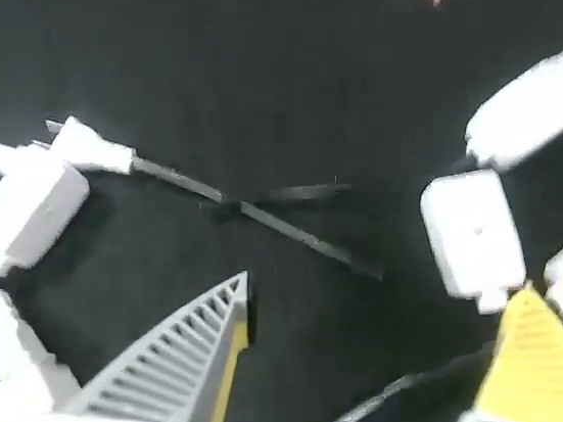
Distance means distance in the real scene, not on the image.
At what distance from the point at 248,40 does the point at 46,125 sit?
0.121m

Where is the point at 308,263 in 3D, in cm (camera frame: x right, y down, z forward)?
(1.3, 2.5, 21.9)

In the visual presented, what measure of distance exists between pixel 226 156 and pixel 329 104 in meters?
0.062

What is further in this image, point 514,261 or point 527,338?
point 514,261

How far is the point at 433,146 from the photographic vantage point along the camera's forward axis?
23.5 centimetres

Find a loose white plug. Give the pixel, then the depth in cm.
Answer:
[536, 100], 22.0 cm

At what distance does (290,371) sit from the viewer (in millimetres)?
203

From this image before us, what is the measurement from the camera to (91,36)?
274 millimetres

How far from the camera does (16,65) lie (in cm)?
26.9

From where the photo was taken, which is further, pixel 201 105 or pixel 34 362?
pixel 201 105

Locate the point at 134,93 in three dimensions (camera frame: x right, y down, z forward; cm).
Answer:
(-8.2, -6.5, 25.8)

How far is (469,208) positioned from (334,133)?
0.078m

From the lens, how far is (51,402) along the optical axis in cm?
18.0

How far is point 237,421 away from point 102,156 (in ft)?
0.462

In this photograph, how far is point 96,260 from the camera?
226 mm

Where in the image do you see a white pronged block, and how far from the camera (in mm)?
[27,208], 209 mm

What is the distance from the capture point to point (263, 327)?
0.210 metres

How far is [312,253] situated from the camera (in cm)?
22.0

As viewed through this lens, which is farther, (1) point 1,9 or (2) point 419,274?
(1) point 1,9
